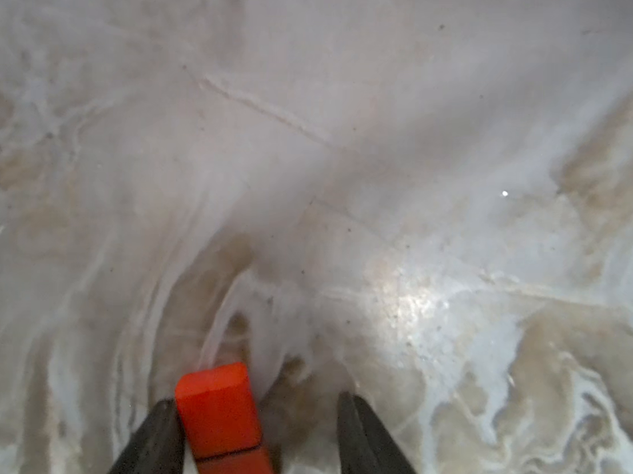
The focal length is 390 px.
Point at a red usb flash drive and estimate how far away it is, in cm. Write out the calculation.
Pixel: (217, 408)
Endpoints: (196, 462), (262, 444)
Span in pixels = sqrt((262 - 196)^2 + (462 - 444)^2) = 68 px
Real span ≈ 1.5 cm
Depth = focal length * real span / span in pixels = 390 * 1.5 / 68 = 8.6 cm
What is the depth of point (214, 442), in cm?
8.2
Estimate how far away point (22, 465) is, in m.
0.093
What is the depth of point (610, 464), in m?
0.091
